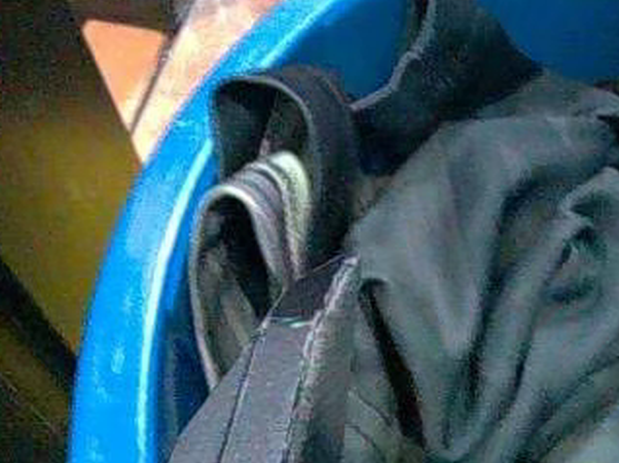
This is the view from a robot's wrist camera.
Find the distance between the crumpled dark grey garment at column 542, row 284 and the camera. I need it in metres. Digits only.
0.190
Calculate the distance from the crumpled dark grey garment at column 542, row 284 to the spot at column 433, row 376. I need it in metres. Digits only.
0.041
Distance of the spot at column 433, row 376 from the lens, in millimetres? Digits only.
169
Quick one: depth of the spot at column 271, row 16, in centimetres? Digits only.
21.1
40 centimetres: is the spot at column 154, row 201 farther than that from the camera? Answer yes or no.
No.
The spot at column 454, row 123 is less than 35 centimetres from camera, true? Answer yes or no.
Yes.
